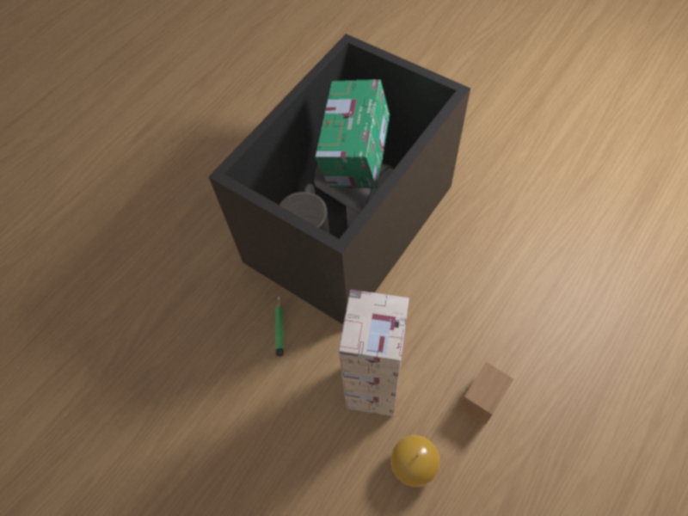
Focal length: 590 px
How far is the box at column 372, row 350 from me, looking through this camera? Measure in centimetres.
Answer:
60.1
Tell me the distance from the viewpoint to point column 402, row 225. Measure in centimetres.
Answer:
82.4
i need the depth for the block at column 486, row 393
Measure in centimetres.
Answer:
74.9
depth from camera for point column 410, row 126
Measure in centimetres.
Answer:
89.0
